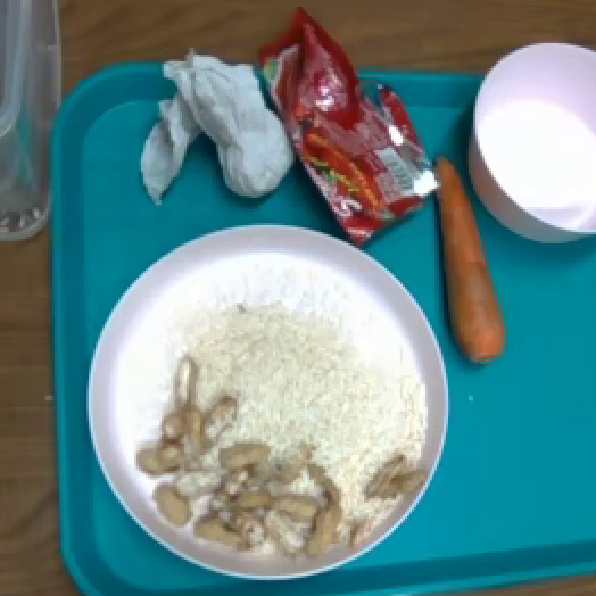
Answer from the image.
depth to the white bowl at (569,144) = 18in.
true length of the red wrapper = 5in.
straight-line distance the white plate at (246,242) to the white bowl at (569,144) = 9in.
